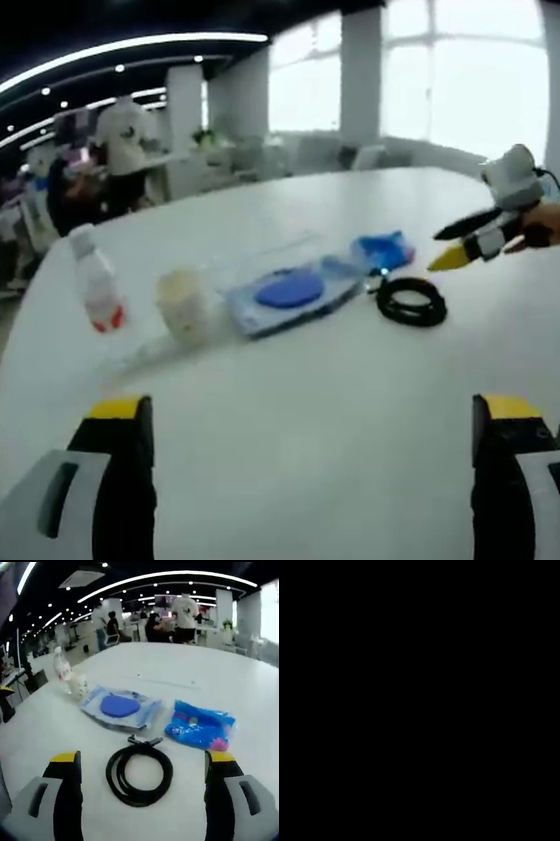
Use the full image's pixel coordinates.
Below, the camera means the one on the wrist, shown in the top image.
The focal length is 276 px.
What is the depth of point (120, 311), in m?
0.24
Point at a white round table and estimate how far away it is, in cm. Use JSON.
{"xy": [327, 406], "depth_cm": 25.2}
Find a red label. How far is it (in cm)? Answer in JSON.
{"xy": [115, 317], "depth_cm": 23.8}
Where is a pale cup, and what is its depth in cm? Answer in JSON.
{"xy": [181, 303], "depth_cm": 27.1}
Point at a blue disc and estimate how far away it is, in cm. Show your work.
Pixel: (290, 292)
Opposite edges: (254, 295), (321, 282)
Size in pixels = sqrt((321 - 254)**2 + (295 - 282)**2) = 68 px
True size ~ 10.3 cm
Depth = focal length * true size / size in pixels = 276 * 10.3 / 68 = 41.8 cm
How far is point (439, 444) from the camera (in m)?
0.20
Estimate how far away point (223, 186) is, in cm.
269.7
